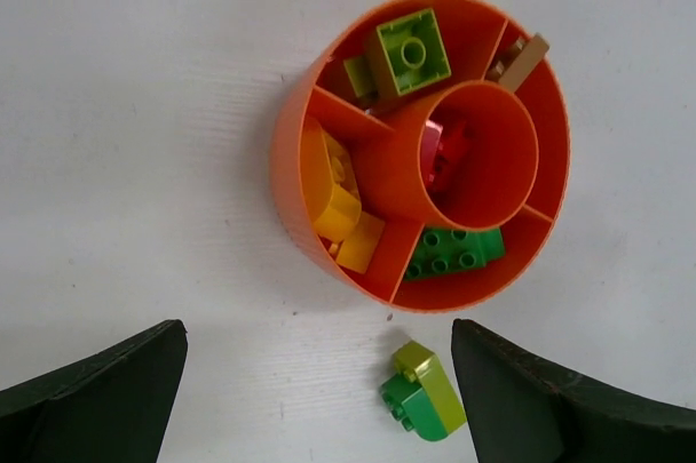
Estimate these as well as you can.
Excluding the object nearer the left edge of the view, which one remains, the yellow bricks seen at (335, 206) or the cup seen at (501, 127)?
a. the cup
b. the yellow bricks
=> a
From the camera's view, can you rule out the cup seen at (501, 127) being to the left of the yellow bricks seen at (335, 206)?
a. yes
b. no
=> a
